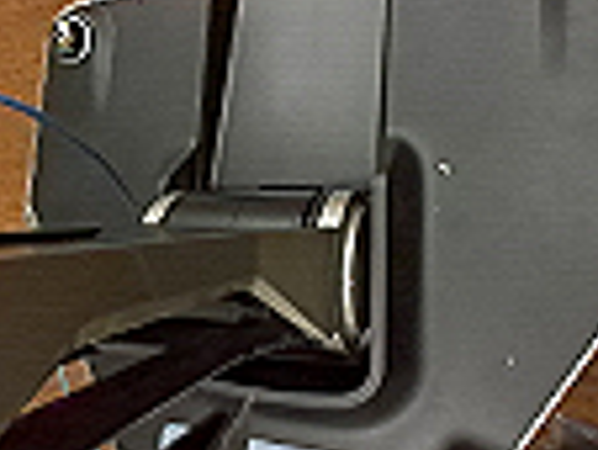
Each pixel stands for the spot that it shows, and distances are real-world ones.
- measured distance the point at x=87, y=431 to the point at x=367, y=309: 22.9cm.
- camera depth of the point at x=367, y=309: 36.7cm.
- the point at x=230, y=156 observed depth: 49.6cm.
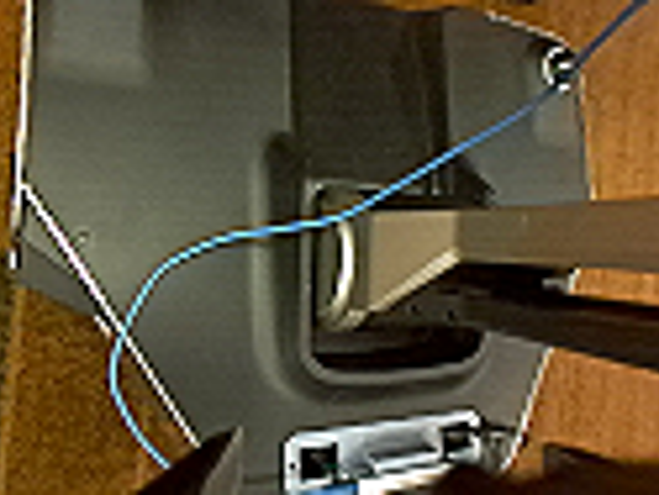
- measured distance the point at x=229, y=460 to the point at x=282, y=323: 29.6cm.
- camera depth of the point at x=113, y=44: 39.1cm.
- the point at x=587, y=186 observed depth: 62.8cm.
